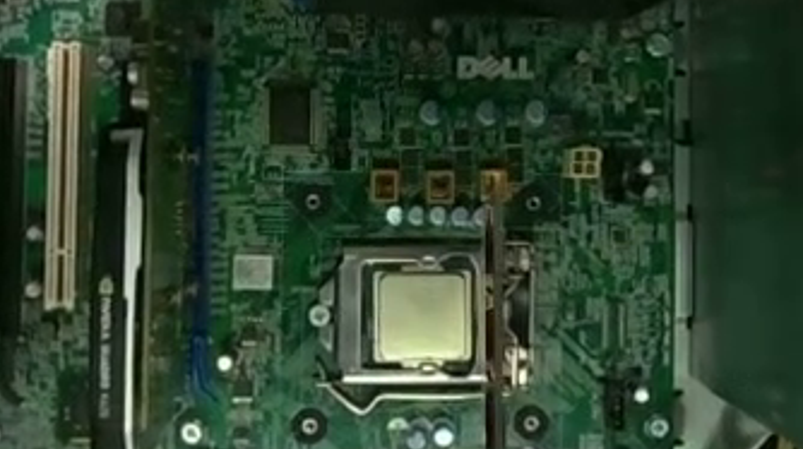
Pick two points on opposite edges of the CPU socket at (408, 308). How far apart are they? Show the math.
True size ≈ 4.8 cm
Endpoints: (408, 243), (408, 385)
Size in the image = 385 - 243 = 142 px
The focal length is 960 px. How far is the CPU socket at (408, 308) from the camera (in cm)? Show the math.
Depth = focal length × true size / size in the image = 960 × 4.8 / 142 = 32.5 cm
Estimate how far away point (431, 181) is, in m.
0.32
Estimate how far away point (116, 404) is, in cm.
24.6
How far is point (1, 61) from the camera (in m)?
0.31
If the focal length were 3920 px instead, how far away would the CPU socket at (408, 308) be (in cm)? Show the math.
Depth = focal length × true size / size in the image = 3920 × 4.8 / 142 = 132.5 cm
